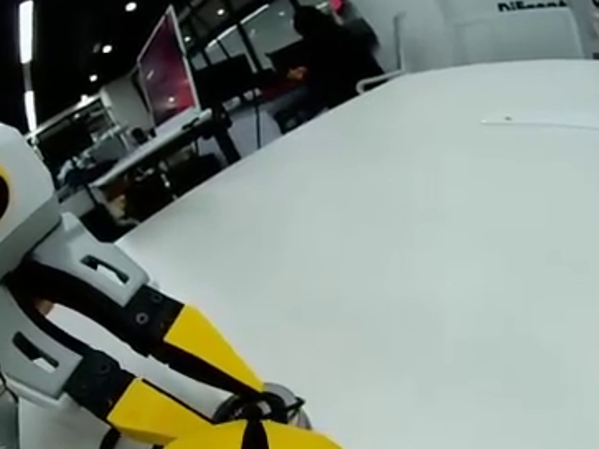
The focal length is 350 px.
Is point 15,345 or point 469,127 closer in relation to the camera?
point 15,345

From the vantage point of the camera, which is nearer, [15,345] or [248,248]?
[15,345]

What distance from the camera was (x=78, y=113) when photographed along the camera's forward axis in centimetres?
390.6

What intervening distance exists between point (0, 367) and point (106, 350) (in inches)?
6.30

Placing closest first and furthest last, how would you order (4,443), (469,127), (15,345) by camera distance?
(15,345) < (4,443) < (469,127)

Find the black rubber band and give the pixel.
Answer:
[253, 405]

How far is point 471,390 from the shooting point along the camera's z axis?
12.2 centimetres

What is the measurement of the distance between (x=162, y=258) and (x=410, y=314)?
284mm

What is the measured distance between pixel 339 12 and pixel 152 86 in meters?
1.95

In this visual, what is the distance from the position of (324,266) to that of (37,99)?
4.71m

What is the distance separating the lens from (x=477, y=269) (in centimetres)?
18.3

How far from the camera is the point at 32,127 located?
3565 mm

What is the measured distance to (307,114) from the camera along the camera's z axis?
6.545 feet

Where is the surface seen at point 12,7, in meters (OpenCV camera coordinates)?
(-2.240, -1.879, 1.706)

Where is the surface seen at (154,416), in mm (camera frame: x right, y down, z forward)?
(-49, 67, 101)

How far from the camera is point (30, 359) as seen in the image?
0.10 metres

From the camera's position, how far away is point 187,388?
0.577 feet

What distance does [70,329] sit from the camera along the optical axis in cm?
29.0
